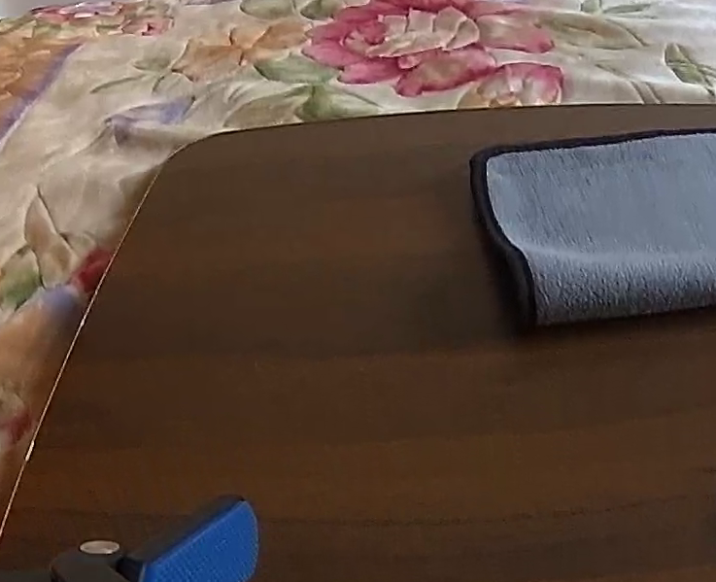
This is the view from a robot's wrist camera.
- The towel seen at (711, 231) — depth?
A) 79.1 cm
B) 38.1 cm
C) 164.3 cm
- B) 38.1 cm
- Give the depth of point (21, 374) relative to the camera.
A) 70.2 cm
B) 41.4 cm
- B) 41.4 cm
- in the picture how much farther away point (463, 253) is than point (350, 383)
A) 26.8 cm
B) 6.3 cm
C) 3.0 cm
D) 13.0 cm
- B) 6.3 cm
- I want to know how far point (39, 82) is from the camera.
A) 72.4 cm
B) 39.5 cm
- A) 72.4 cm
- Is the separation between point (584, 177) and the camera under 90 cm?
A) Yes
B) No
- A) Yes
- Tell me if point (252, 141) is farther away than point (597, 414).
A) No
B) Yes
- B) Yes
